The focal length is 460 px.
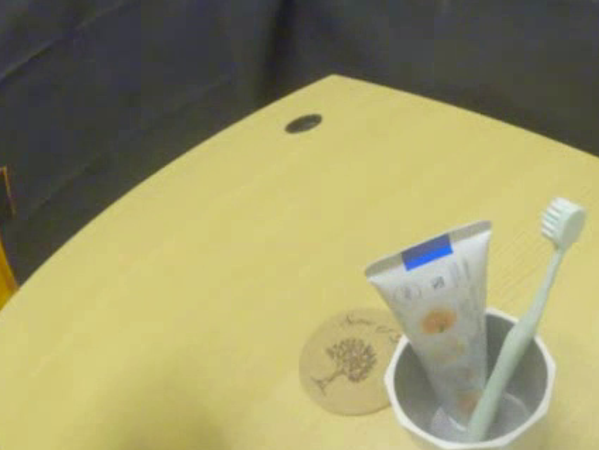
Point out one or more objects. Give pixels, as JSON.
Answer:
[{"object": "single white cup", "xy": [523, 405]}]

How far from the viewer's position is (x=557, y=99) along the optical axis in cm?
51.9

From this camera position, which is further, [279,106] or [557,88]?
[279,106]

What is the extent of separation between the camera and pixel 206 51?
110.8cm

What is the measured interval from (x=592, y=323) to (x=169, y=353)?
36.8 centimetres

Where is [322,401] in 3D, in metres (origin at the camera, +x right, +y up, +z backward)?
(0.009, -0.137, -0.300)

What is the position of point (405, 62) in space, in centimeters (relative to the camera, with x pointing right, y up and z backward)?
(16.3, 34.7, -79.8)

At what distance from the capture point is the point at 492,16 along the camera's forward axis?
1.853ft

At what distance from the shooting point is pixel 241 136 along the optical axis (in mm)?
733

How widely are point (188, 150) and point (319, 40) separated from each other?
0.45m

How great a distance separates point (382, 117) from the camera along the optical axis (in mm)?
637

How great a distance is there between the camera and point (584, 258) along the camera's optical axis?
12.48 inches

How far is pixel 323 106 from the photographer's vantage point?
2.419 feet

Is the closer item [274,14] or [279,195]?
[279,195]

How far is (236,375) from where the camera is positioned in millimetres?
352

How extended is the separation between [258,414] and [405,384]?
0.15m

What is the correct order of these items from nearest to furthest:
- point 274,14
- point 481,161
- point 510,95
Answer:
point 481,161
point 510,95
point 274,14

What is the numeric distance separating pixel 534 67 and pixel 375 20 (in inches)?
15.81
